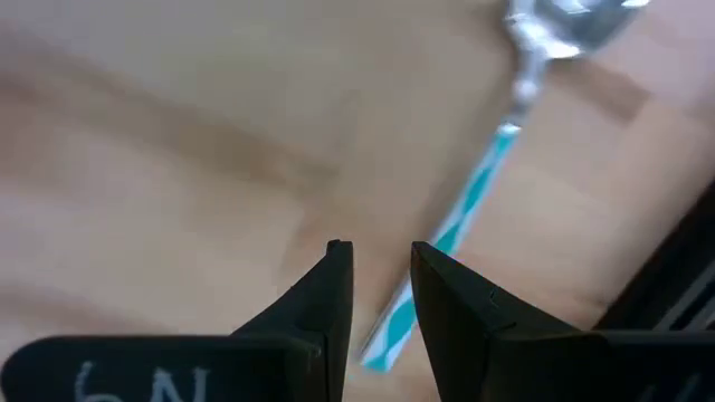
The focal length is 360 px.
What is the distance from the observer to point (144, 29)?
5.06 inches

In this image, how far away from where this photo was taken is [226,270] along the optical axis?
16.1 cm

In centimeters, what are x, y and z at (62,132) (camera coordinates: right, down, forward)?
(-11.3, -2.6, 13.9)

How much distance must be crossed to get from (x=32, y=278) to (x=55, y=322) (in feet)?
0.077

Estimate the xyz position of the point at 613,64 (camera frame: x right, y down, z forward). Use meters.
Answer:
(0.098, -0.051, 0.136)

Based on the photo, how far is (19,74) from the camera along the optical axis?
13.2cm

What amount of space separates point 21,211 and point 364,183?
142mm

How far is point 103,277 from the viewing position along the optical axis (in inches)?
6.31

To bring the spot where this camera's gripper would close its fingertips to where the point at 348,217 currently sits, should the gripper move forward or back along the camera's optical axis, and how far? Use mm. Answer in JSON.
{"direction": "forward", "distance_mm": 45}

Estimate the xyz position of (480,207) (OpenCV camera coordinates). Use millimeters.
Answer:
(53, 3, 154)

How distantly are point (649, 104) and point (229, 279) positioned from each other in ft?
0.617

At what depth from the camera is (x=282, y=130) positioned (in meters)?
0.142

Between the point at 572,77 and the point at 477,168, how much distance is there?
0.158ft

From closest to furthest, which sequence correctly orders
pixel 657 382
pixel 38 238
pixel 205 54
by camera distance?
pixel 657 382, pixel 205 54, pixel 38 238

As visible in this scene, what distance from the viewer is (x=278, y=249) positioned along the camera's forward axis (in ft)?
0.519

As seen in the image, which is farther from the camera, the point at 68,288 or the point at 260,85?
the point at 68,288

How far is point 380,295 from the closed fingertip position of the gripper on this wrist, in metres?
0.063

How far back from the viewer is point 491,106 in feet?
0.461

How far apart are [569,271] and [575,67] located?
8.9 centimetres

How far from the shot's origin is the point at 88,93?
0.135 meters

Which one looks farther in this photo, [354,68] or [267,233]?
[267,233]

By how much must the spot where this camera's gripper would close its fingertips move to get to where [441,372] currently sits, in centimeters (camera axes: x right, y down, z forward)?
(0.9, 2.1, -2.7)

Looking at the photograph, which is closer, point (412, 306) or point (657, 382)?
point (657, 382)

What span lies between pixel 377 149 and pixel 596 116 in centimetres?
8.7

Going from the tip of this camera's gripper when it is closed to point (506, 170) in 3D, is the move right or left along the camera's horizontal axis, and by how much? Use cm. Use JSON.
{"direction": "right", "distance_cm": 5.2}

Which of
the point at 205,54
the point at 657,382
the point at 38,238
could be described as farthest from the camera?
the point at 38,238

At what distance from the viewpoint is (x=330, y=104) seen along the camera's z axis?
13.9 cm
